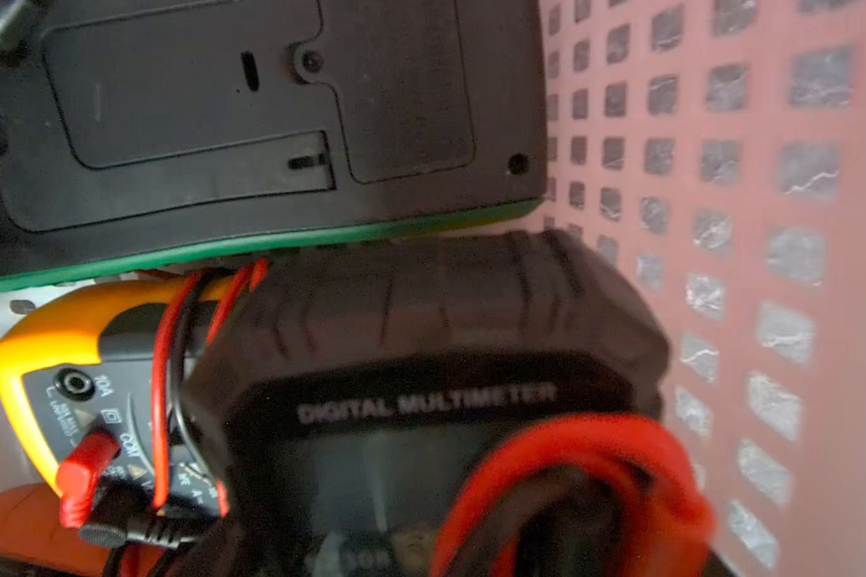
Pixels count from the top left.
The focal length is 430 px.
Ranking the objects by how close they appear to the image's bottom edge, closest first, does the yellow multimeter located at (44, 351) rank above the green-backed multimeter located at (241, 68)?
yes
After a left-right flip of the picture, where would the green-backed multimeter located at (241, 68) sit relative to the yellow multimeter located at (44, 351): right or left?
left
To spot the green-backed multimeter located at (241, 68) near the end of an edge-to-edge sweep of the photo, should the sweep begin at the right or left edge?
right
